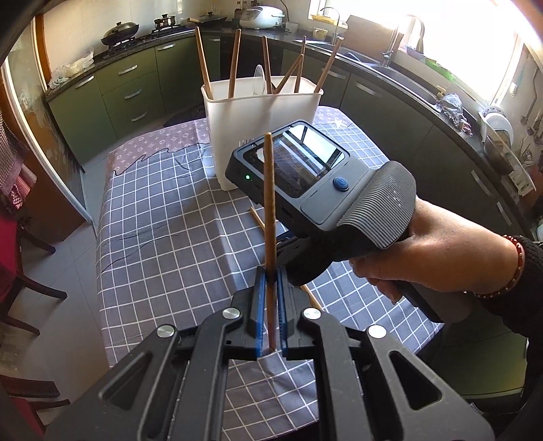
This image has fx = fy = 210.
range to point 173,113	1.540 m
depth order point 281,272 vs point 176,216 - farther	point 176,216
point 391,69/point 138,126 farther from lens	point 138,126
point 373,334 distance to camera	0.064 m
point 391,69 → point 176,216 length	1.315 m
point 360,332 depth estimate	0.072 m
